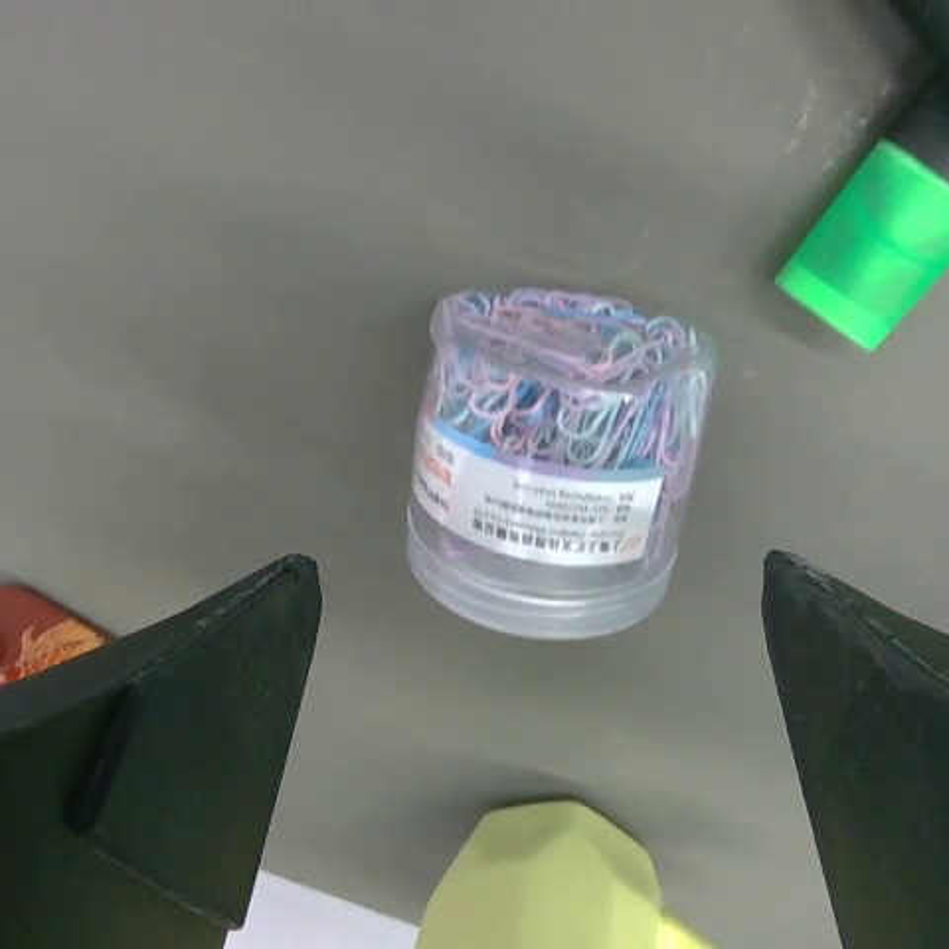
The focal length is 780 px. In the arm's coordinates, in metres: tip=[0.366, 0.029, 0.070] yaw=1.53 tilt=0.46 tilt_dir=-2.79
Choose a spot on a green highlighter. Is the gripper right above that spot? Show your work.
Green highlighter: pixel (932, 186)
Spot straight below the gripper: (536, 575)
Offset right in the image ≈ 0.067 m
Offset up in the image ≈ 0.068 m
Image right, in the arm's axes = (cos(yaw), sin(yaw)) = (cos(1.53), sin(1.53)) = (0.041, 0.999)
Image up, in the arm's axes = (-sin(yaw), cos(yaw)) = (-0.999, 0.041)
Move = offset right · image right + offset up · image up = 0.067 · (0.041, 0.999) + 0.068 · (-0.999, 0.041) = (-0.065, 0.070) m
Target = tip + move = (0.366, 0.029) + (-0.065, 0.070) = (0.301, 0.099) m
Distance to move = √((-0.065)² + 0.070²) = 0.096 m
Lined up (within 0.02 m)? 0.096 ≥ 0.02, so no
